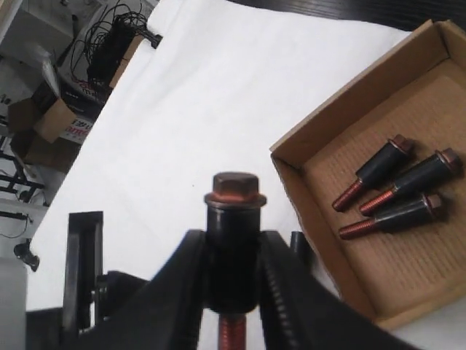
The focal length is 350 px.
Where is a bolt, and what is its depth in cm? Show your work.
Position in the image: (395, 152)
Edge pixels: (336, 210), (409, 139)
Size in pixels = √((409 - 336)² + (210 - 139)²) = 102 px
Physical size ≈ 7.8 cm
Depth = focal length · physical size / size in pixels = 350 · 7.8 / 102 = 26.8 cm
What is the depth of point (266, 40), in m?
0.430
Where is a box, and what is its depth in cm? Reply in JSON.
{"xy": [394, 277], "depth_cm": 25.8}
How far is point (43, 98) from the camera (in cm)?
194.2
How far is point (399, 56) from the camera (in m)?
0.274
